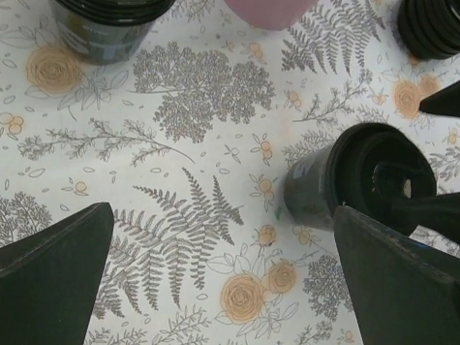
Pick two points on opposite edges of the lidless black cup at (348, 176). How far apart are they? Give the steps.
Actual span ~ 11.6 cm
Opposite edges: (287, 174), (435, 181)
Apparent span = sqrt((435 - 287)**2 + (181 - 174)**2) = 148 px
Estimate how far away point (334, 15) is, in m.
0.408
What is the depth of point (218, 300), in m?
0.313
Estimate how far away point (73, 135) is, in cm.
29.0
